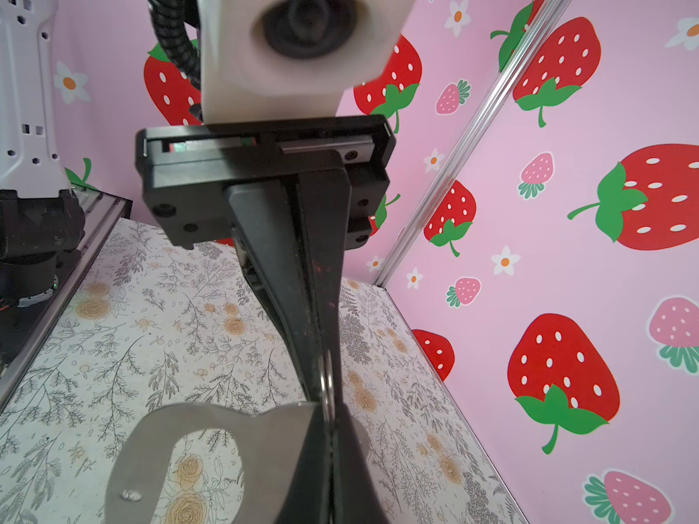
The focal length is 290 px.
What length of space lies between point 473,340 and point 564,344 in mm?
179

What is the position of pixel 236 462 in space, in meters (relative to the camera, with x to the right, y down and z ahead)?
(-0.137, 0.225, 0.350)

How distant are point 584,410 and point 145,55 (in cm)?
96.9

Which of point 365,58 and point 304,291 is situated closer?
point 365,58

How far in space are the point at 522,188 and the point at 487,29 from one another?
0.361 meters

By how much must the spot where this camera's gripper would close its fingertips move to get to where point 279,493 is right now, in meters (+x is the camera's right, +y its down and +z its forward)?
(-0.016, 0.023, 0.001)

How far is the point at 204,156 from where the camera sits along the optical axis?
100mm

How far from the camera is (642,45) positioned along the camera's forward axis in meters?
0.566

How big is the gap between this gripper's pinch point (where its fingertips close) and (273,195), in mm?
73

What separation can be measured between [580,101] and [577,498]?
68.6 cm

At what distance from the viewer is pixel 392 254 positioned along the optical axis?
0.957 metres

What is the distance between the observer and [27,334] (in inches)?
12.89

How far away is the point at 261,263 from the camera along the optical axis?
9.7 centimetres

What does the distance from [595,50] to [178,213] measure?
868 millimetres

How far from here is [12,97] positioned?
0.263m

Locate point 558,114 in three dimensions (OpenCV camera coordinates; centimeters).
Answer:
(45.1, -30.1, 66.0)

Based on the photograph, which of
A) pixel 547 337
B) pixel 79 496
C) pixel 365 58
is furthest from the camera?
pixel 547 337

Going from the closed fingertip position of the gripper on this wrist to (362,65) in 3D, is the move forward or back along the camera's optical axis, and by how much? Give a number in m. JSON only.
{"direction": "back", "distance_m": 0.023}

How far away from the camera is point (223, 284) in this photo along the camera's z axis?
0.581 m

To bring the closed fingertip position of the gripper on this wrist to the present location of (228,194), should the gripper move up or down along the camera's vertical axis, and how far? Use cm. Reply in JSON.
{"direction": "up", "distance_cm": 7.0}

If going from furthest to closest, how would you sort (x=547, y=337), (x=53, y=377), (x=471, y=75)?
(x=471, y=75) > (x=547, y=337) > (x=53, y=377)

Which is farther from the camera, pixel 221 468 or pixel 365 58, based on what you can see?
pixel 221 468

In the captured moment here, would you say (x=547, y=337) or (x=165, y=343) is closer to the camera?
(x=165, y=343)

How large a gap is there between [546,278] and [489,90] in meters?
0.477

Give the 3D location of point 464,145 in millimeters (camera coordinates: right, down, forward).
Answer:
(310, -299, 814)

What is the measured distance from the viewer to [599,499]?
480 mm

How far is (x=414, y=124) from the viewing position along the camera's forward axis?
76.0cm
